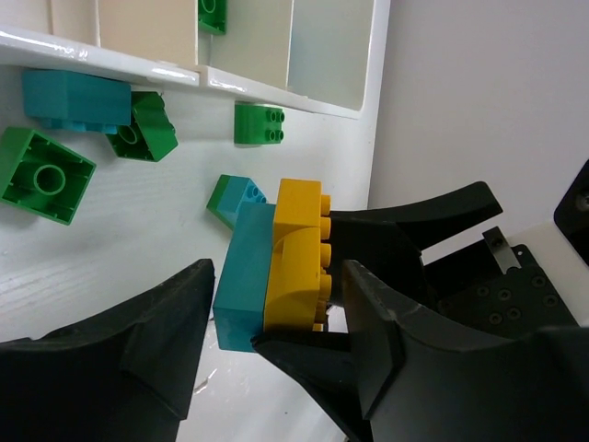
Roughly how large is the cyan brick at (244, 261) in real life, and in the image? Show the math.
True size ≈ 6.9 cm
Opposite edges: (234, 350), (252, 199)
Apparent size = sqrt((252 - 234)^2 + (350 - 199)^2) = 152 px
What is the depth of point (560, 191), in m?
0.62
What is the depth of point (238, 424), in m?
0.39
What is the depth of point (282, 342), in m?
0.13
